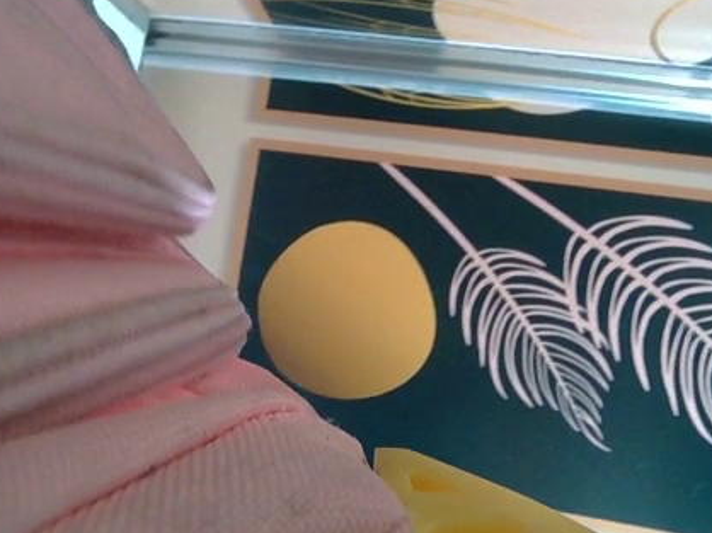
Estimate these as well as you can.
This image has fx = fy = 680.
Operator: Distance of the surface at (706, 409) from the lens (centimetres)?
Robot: I'd estimate 62.5 centimetres.
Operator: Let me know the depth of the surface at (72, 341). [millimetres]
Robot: Roughly 74 millimetres from the viewpoint.
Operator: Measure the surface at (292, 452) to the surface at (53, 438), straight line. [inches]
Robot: The distance is about 1.0 inches.
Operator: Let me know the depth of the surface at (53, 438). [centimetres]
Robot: I'd say 6.8 centimetres.
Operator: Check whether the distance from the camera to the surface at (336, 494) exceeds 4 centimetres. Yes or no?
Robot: Yes.
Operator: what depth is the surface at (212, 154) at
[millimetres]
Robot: The camera is 709 millimetres from the surface at (212, 154).
